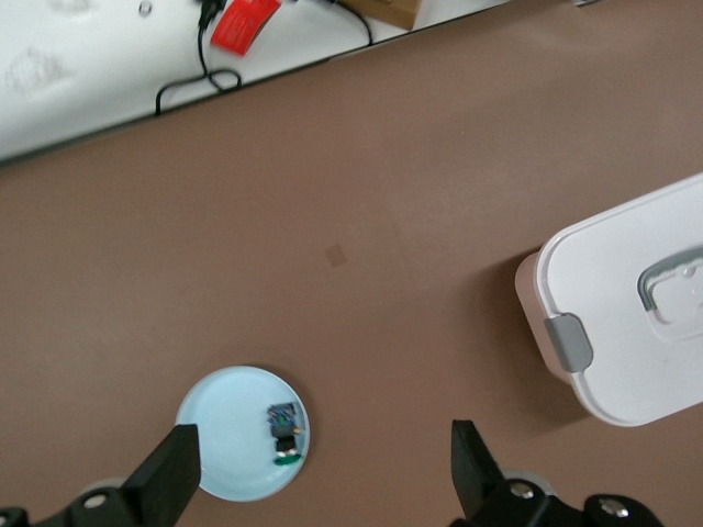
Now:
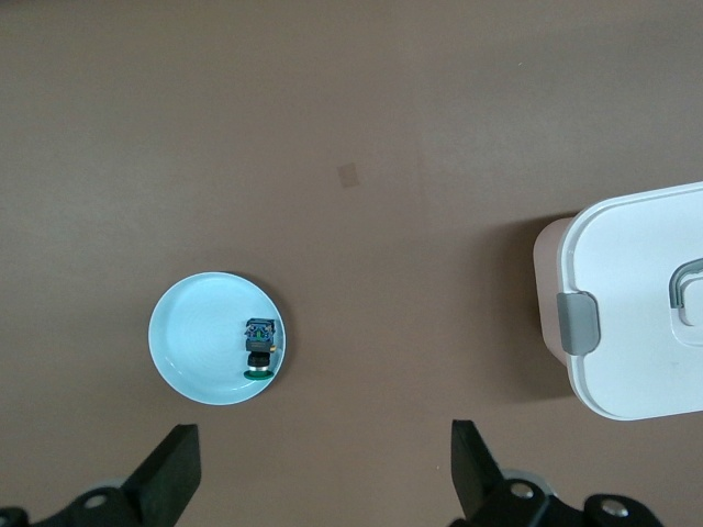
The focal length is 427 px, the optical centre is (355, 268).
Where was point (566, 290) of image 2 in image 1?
[550, 315]
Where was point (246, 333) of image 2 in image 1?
[269, 420]
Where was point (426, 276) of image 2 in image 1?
[425, 330]
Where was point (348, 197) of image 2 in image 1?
[339, 274]
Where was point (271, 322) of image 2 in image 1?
[291, 404]
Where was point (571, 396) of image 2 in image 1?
[586, 416]
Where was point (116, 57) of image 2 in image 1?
[115, 196]
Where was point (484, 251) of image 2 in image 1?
[472, 297]
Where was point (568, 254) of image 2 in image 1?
[543, 283]
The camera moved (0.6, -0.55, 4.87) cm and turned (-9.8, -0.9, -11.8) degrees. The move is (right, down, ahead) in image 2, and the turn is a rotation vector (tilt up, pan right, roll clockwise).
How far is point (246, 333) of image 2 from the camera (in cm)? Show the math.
Match in image 1: (269, 420)
Lens distortion: small
Corrected for the turn = (269, 420) rotated by (9.8, 0.9, 11.8) degrees = (259, 323)
Parallax in x = 259 - 246 = 13 px
Pixels from centre = 259 - 355 = -96 px
Depth = (focal length × move right - pixels from centre × move ahead) / parallax = (427 × 0.6 - (-96) × 4.87) / 13 = (256.2 - (-467.52)) / 13 = 723.72 / 13 = 55.7 cm
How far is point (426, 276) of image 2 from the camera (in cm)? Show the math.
Match in image 1: (425, 330)
Lens distortion: small
Corrected for the turn = (425, 330) rotated by (9.8, 0.9, 11.8) degrees = (424, 271)
Parallax in y = 271 - 276 = -5 px, too small to triangulate
Depth by eye ≈ 57.7 cm
